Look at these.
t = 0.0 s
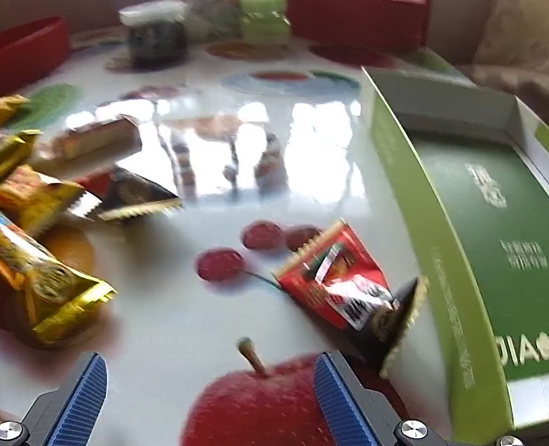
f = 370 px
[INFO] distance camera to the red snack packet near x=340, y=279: 5 inches
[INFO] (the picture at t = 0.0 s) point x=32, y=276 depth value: 5 inches
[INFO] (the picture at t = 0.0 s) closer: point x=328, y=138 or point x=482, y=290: point x=482, y=290
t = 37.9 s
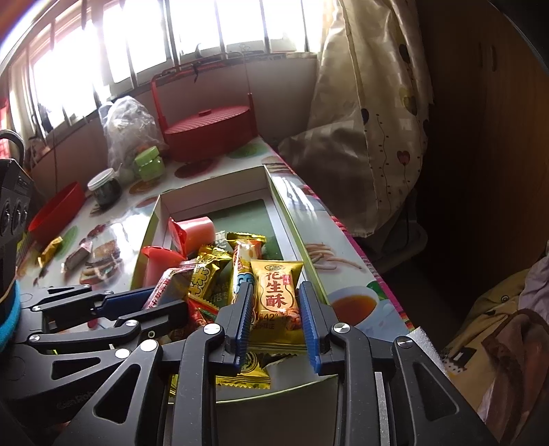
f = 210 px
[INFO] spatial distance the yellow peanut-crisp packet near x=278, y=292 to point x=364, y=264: 4 inches
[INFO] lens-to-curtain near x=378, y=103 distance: 16 inches
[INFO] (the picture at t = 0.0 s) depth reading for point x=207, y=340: 5 inches
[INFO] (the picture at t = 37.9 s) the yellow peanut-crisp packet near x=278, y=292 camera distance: 5 inches
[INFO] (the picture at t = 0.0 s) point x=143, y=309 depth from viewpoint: 6 inches
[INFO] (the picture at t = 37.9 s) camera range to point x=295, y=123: 25 inches
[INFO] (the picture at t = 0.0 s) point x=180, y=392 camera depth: 5 inches
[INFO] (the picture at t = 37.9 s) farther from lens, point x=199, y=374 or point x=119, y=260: point x=119, y=260
